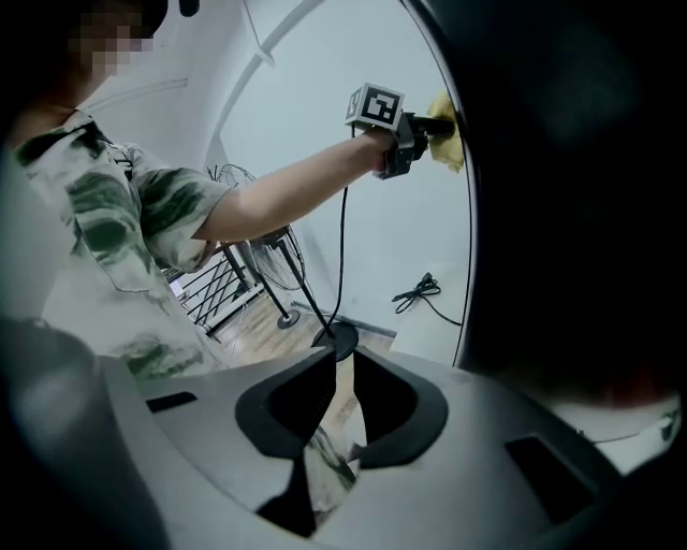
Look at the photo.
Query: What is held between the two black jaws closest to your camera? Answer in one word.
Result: Nothing
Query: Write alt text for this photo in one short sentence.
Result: A person in a green and white patterned shirt reaches out with a hand-held device that has a black-and-white marker cube on it.
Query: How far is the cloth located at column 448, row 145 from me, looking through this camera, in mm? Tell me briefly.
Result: 230 mm or so.
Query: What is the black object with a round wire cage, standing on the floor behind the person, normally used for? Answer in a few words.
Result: Blowing air to cool people
